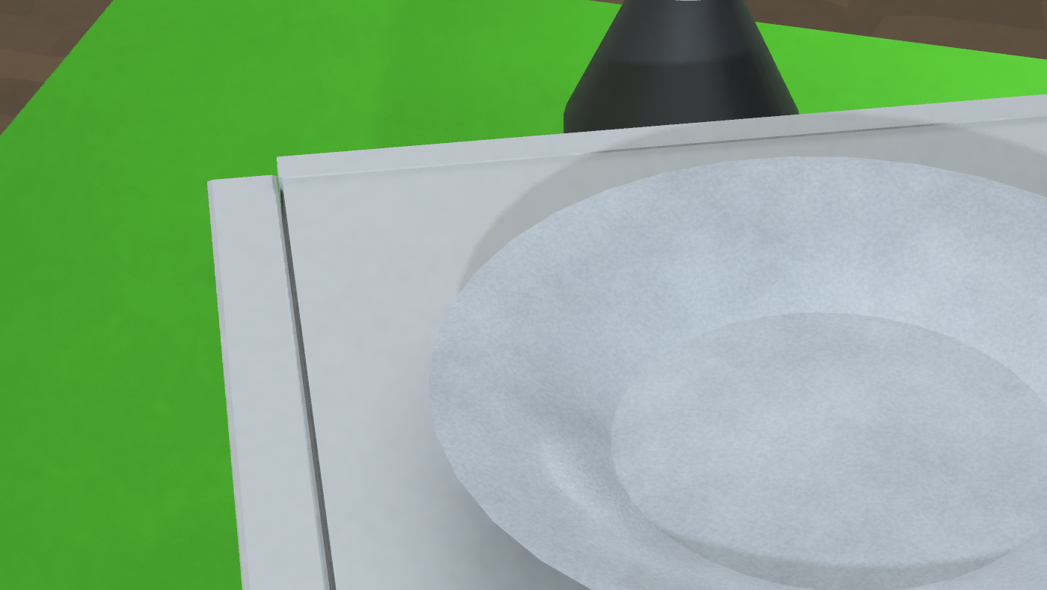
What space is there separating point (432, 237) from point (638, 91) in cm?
13.4

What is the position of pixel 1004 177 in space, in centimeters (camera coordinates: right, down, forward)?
(9.7, -2.4, 55.5)

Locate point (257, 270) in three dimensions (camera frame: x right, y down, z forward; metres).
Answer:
(-0.051, -0.005, 0.529)

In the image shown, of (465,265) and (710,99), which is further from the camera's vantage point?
(710,99)

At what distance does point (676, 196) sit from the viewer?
1.701ft

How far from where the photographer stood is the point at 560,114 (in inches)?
36.41

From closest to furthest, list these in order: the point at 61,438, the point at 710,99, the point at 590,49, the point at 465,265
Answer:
1. the point at 465,265
2. the point at 710,99
3. the point at 61,438
4. the point at 590,49

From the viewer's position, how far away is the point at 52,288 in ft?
2.765

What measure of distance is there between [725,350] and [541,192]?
0.069 meters

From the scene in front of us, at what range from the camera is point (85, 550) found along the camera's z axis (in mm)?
741

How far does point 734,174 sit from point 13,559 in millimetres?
294

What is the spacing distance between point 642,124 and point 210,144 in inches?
11.22

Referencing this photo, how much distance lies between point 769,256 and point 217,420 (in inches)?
12.10

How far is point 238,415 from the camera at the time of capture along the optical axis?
0.492 metres

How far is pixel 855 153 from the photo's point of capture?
563mm

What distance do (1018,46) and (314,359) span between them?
2263mm

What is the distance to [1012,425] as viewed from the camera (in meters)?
0.481

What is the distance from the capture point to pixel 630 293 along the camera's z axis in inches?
19.84

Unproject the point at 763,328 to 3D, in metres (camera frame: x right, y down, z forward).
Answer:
(0.044, 0.006, 0.506)

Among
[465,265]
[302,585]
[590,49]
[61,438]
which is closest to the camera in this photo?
[302,585]

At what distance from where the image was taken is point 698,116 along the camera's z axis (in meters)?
0.656

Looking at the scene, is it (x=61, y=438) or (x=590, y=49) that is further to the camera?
(x=590, y=49)

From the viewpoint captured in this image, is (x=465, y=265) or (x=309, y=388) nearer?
(x=309, y=388)
